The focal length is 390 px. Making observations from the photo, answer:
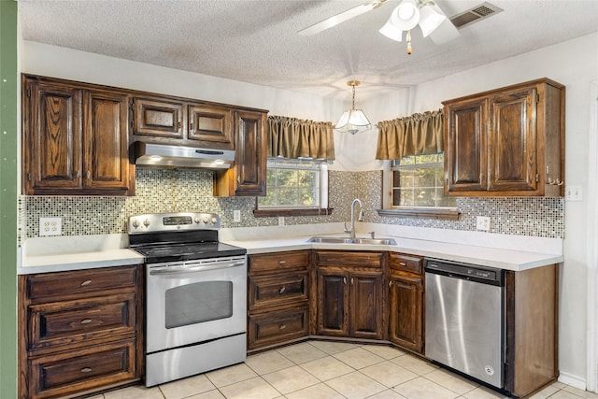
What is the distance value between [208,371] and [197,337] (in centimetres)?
28

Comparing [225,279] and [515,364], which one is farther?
[225,279]

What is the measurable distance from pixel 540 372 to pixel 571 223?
3.52 feet

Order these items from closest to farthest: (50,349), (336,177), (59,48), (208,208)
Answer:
(50,349) < (59,48) < (208,208) < (336,177)

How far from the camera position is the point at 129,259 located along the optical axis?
2.71 metres

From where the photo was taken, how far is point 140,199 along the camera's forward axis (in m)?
3.28

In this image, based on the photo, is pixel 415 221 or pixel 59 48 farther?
pixel 415 221

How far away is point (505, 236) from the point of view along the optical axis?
10.3 ft

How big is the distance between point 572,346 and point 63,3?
405 cm

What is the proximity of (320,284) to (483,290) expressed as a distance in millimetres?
1384

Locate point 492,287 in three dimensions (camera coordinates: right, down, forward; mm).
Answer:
(1297, 588, 2588)

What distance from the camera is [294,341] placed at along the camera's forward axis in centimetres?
347

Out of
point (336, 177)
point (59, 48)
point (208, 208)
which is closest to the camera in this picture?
point (59, 48)

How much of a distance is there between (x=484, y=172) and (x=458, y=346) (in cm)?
131

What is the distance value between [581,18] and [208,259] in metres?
3.00

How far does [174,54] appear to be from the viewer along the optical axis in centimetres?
313

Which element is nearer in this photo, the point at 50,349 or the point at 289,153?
the point at 50,349

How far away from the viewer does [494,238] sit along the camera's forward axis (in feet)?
10.6

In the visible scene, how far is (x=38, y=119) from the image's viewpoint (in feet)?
8.64

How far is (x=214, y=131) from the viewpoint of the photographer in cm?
333

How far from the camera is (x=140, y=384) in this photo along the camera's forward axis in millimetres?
2748

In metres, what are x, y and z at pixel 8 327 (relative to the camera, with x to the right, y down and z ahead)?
(-0.35, 0.16, 0.47)

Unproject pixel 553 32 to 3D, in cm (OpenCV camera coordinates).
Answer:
(175, -115, 266)
